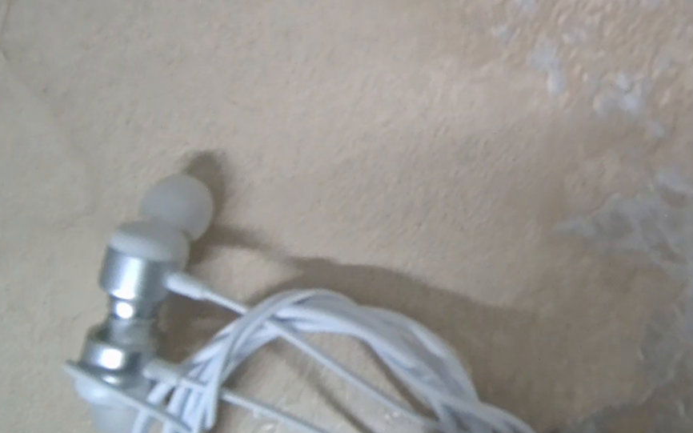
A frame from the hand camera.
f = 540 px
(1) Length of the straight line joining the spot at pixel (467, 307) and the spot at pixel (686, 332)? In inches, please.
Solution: 1.6
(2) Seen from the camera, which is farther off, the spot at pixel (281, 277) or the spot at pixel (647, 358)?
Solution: spot at pixel (281, 277)
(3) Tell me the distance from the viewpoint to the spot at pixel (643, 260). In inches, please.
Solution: 3.4
